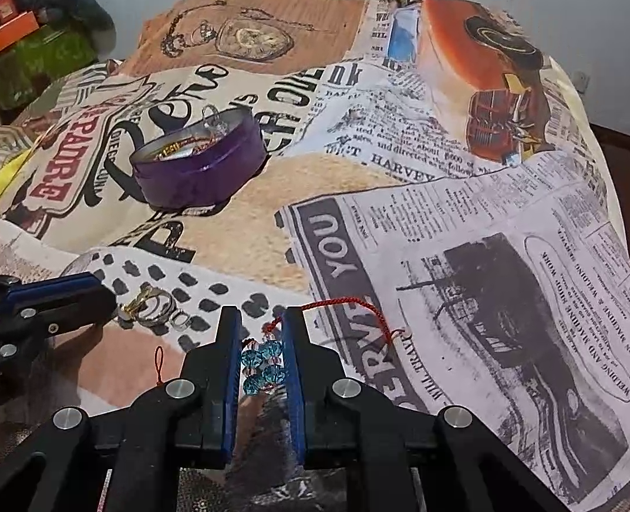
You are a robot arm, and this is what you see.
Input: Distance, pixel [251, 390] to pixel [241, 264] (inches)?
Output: 2.8 inches.
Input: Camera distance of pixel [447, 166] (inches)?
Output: 10.4 inches.
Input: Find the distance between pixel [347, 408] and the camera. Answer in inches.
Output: 3.0 inches.
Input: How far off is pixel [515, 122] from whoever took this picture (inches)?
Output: 15.8 inches.
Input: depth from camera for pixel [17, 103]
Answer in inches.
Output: 45.4 inches.
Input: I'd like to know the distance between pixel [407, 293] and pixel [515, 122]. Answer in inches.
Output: 14.1 inches.
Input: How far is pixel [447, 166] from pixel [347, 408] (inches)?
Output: 9.2 inches.
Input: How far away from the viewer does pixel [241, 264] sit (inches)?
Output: 7.3 inches.
